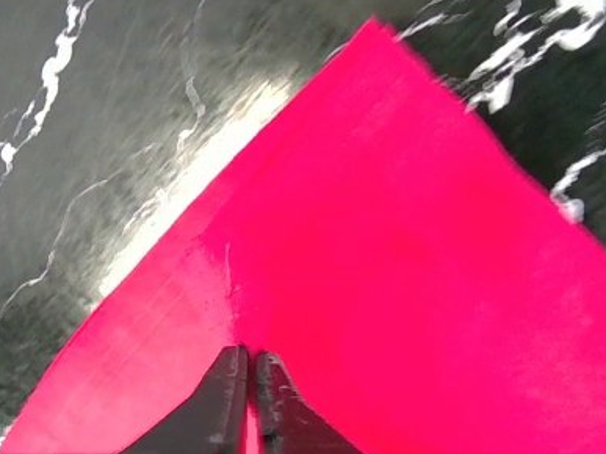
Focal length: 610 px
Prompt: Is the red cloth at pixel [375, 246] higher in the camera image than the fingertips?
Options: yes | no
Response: yes

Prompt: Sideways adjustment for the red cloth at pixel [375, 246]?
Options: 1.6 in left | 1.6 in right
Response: 1.6 in right

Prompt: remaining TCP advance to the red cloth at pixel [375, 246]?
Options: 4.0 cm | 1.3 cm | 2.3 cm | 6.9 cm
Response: 6.9 cm

